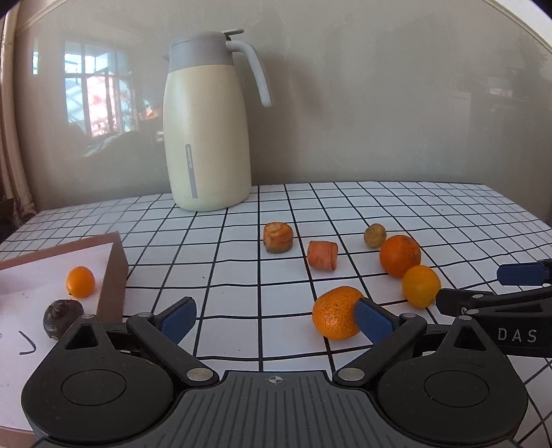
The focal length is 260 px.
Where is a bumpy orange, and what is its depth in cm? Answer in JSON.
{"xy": [336, 312], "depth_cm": 16.6}
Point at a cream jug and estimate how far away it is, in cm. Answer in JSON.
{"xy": [207, 128], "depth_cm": 32.9}
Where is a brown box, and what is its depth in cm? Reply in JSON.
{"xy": [114, 272], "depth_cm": 20.2}
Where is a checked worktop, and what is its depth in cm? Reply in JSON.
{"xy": [242, 300], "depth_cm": 22.1}
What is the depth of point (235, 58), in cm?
39.3
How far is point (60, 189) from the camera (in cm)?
48.4
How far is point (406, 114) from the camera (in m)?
0.456
